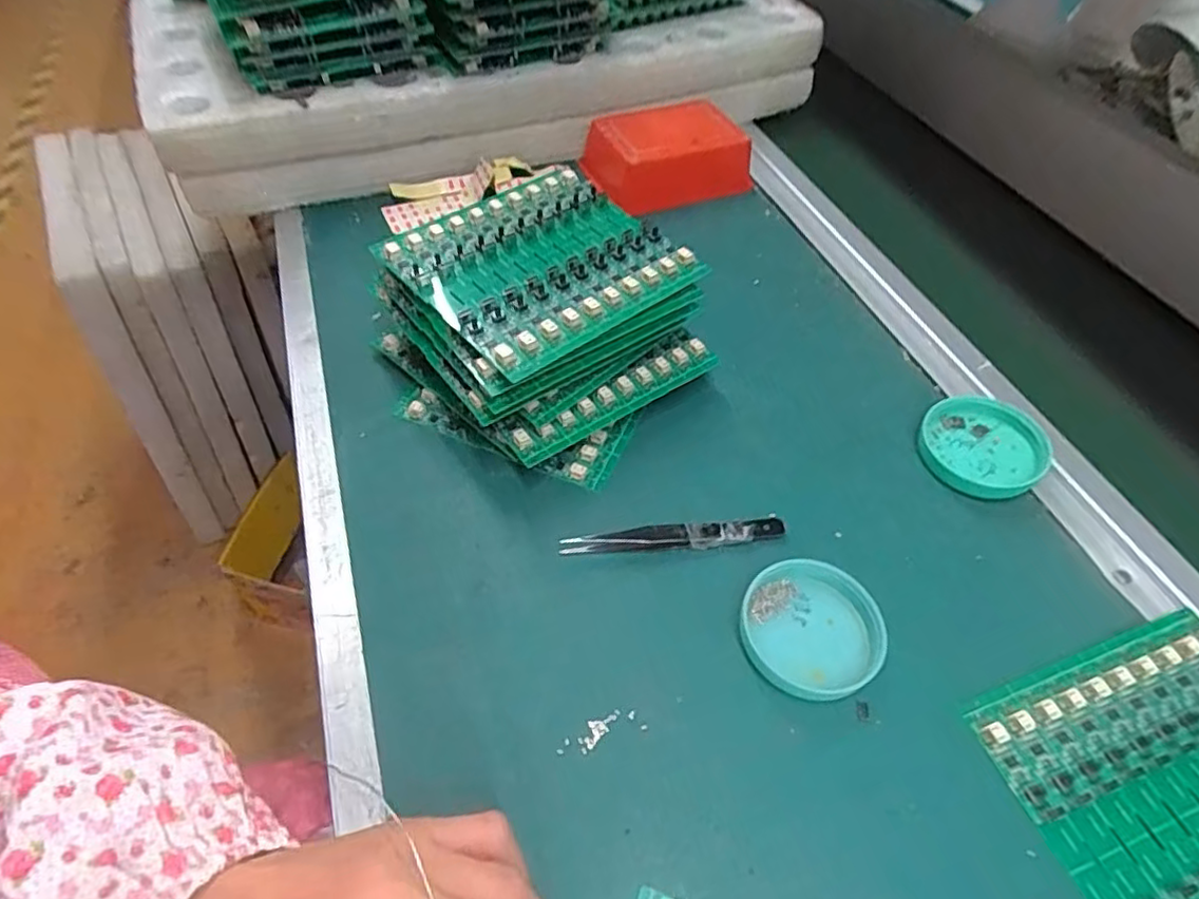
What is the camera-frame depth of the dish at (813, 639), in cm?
30.9
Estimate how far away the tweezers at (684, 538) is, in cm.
33.6
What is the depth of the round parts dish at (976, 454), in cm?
38.2
